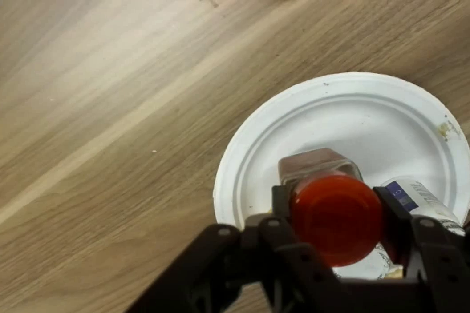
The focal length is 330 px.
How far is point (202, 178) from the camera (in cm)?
29.2
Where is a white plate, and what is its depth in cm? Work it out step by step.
Location: (362, 114)
Endpoints: (225, 152), (468, 145)
Size in pixels = sqrt((468 - 225)**2 + (152 - 145)**2) = 243 px
Real size ~ 19.5 cm
Depth = focal length * real size / size in pixels = 330 * 19.5 / 243 = 26.5 cm
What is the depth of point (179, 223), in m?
0.307
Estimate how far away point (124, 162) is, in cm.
28.7
